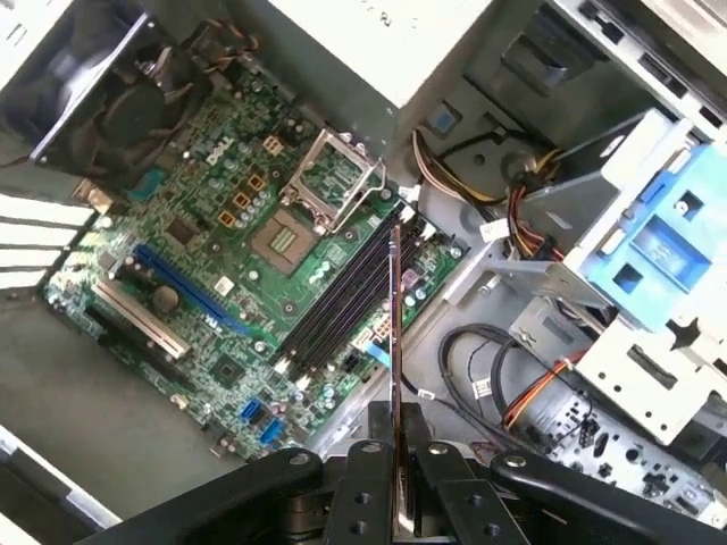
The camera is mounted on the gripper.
The surface at <310, 416> is at a depth of 36.5 cm.
The direct distance between the surface at <176, 480> and the surface at <33, 383> works out to 11.0 cm.
distance from the surface at <469, 190> to the surface at <310, 416> is roughly 22.3 cm
How much farther the surface at <469, 190> is than the surface at <701, 263> from the camera: 14.8 cm.
The surface at <696, 269> and the surface at <701, 263> are 0.4 cm apart.
The distance between the lens and the surface at <33, 383> is 28.1 cm.
The surface at <14, 438> lies at roughly 21.0 cm from the camera.
